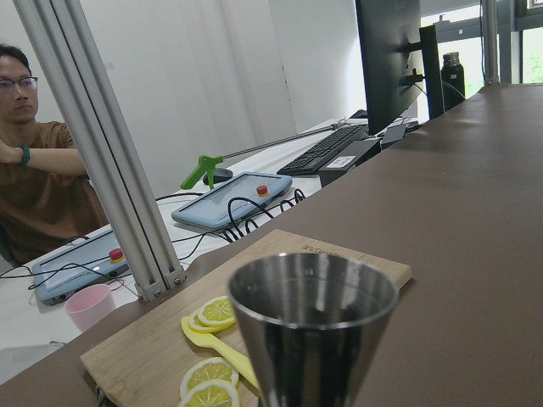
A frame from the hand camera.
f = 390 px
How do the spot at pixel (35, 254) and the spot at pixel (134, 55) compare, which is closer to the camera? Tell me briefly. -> The spot at pixel (35, 254) is closer to the camera.
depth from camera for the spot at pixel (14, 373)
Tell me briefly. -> The depth is 59.6 cm.
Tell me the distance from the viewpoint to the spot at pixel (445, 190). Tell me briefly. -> I'd estimate 66.7 cm.
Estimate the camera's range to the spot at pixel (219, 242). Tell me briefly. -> 87.9 cm, roughly.
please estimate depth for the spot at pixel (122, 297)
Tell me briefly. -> Roughly 79.5 cm.
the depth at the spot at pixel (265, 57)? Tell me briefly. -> Depth: 238.0 cm.
